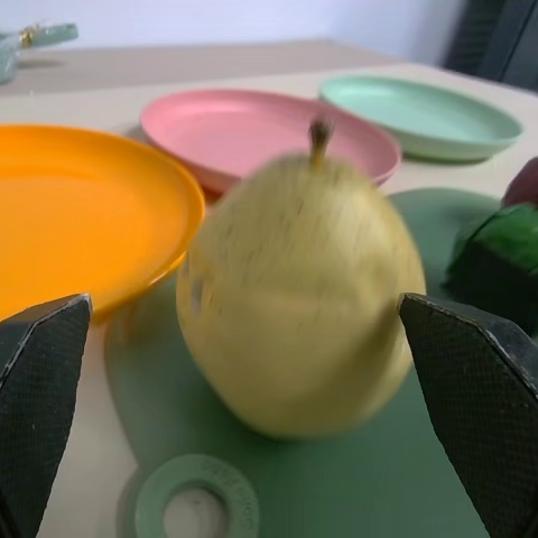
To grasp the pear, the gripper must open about three inches.
